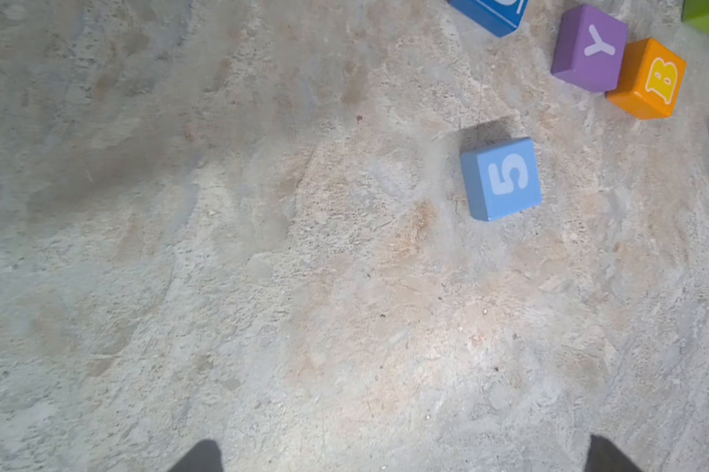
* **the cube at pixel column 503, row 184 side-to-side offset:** right: 4.1 cm
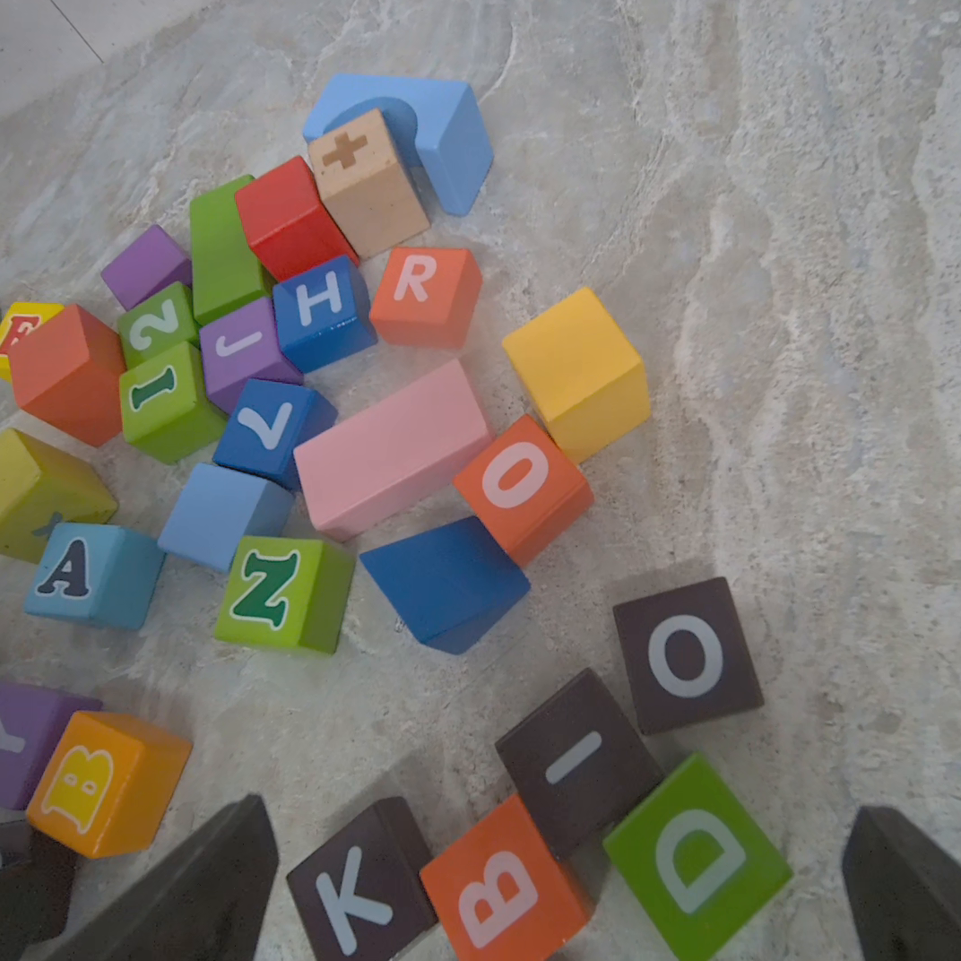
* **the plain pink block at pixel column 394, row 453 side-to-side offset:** left: 5.1 cm
